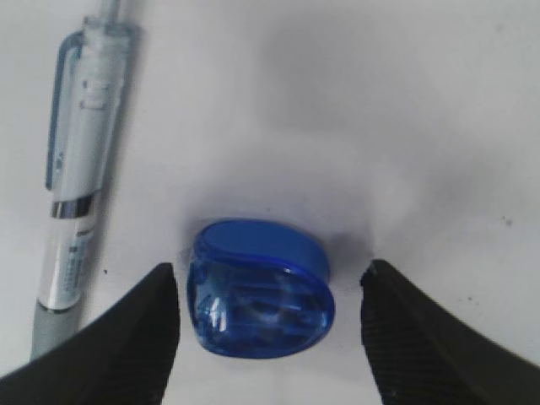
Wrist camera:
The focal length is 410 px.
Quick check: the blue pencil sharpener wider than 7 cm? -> No
